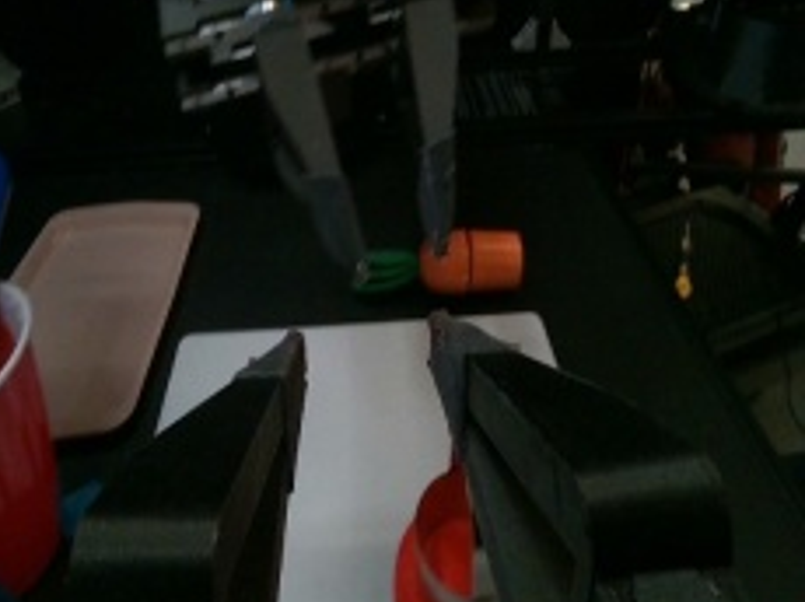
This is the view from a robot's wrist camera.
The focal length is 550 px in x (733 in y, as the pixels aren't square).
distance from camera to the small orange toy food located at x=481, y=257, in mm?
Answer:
399 millimetres
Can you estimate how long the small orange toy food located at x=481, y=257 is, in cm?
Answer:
7.4 centimetres
